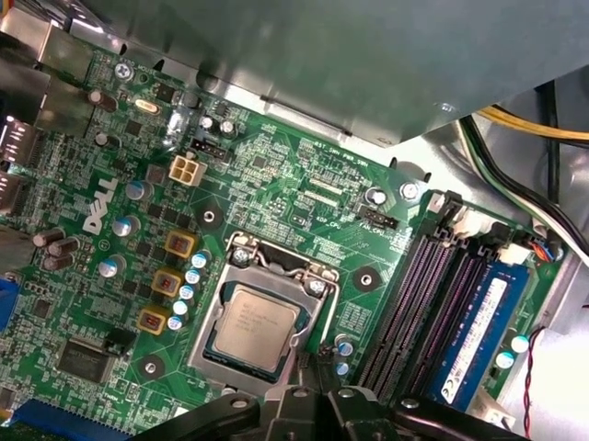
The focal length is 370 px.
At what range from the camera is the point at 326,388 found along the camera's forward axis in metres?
0.113

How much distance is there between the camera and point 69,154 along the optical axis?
0.158 meters

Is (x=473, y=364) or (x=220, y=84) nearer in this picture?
(x=473, y=364)

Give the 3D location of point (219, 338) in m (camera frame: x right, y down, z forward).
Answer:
(-0.033, 0.050, 0.161)

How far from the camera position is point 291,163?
16.0cm

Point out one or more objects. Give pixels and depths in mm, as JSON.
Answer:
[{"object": "cpu", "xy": [250, 329], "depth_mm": 160}, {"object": "blue memory stick", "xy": [479, 334], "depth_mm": 144}]

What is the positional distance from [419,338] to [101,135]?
6.37 inches

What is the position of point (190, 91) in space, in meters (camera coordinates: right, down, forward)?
(-0.044, -0.058, 0.156)

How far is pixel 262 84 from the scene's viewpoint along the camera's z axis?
0.144 metres

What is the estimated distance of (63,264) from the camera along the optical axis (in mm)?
155

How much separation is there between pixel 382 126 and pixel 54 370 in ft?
0.588

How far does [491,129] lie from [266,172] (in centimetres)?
10.7

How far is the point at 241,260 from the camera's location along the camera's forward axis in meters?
0.161

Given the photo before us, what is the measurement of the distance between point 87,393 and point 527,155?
0.234 m

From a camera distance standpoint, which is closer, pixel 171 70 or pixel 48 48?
pixel 48 48

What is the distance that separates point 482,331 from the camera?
0.144 m

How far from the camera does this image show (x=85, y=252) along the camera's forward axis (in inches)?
6.37
